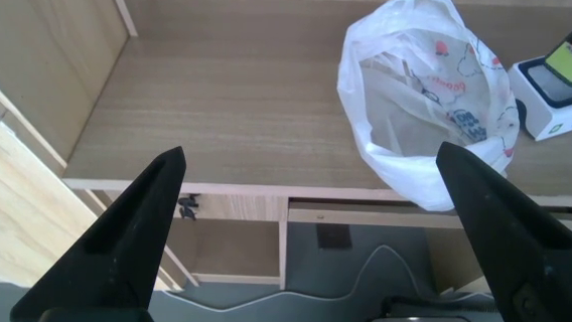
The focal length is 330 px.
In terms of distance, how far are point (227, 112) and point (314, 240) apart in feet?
2.432

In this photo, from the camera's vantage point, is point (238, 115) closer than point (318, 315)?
Yes

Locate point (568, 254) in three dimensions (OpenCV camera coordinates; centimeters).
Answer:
(6.6, 2.2, 8.0)

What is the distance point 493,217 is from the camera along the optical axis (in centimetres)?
9.7

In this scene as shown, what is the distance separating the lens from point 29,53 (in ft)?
1.314

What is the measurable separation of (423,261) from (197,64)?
3.146ft

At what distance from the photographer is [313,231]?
46.38 inches

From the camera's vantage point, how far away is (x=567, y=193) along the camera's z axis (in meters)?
0.469

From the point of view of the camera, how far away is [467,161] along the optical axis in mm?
115

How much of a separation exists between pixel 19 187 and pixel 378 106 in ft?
1.838

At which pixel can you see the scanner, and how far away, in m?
(551,110), 0.485 m

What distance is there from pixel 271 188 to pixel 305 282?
720mm

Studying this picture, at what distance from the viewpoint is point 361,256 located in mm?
1135

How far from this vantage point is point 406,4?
496 millimetres

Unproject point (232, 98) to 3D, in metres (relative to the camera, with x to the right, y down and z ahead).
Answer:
(-0.089, -0.102, 0.553)

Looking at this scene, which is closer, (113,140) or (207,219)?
(113,140)

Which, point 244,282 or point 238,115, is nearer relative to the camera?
point 238,115

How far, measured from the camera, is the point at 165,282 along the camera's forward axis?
91.5cm
